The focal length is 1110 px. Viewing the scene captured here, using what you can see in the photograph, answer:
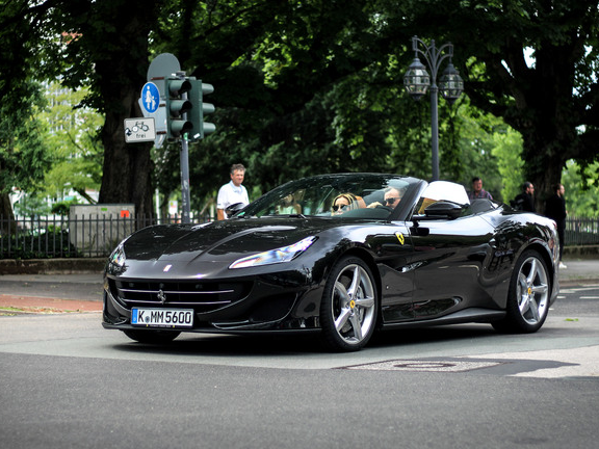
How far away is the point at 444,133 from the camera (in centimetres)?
3875

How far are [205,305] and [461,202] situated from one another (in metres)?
3.04

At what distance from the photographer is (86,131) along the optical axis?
57720 millimetres

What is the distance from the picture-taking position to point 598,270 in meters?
24.4

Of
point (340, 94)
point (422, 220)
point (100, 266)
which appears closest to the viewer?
point (422, 220)

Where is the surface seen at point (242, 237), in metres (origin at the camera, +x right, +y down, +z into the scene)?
(-0.42, 0.10, 8.30)

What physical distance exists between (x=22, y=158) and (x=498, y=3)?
27.9 metres

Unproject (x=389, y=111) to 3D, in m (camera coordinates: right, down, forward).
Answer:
(3.10, -3.89, 38.39)

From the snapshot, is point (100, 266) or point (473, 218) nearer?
point (473, 218)

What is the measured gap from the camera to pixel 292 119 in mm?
53624

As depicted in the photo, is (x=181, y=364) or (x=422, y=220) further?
(x=422, y=220)

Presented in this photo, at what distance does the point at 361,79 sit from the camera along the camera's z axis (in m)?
33.3

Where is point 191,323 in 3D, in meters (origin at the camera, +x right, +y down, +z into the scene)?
(-0.77, 0.71, 8.00)

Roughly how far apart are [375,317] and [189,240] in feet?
5.11

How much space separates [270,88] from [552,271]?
1379cm

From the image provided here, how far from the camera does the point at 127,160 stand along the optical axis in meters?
23.1

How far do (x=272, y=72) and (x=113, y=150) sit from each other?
765cm

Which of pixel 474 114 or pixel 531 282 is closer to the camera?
pixel 531 282

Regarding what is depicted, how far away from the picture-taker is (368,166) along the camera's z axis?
2041 inches

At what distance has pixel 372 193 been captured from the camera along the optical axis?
30.6ft

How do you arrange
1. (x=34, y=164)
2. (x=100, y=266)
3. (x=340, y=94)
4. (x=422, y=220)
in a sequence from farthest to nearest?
(x=34, y=164), (x=340, y=94), (x=100, y=266), (x=422, y=220)

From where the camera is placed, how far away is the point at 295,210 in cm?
934

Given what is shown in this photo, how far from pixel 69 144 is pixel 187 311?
52.1 m
